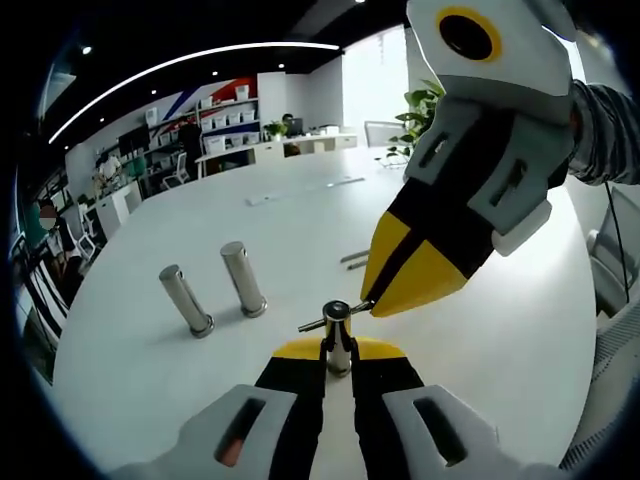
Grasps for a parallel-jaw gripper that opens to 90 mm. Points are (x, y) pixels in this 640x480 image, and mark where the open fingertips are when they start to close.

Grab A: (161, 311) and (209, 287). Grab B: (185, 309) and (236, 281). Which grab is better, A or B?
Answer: A

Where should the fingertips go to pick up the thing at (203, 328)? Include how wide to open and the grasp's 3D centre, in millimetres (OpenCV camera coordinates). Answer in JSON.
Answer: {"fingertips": [[166, 315], [205, 289]], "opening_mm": 42, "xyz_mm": [-118, 46, 134]}

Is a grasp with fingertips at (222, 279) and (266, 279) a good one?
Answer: Yes

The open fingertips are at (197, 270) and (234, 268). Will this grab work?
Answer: No

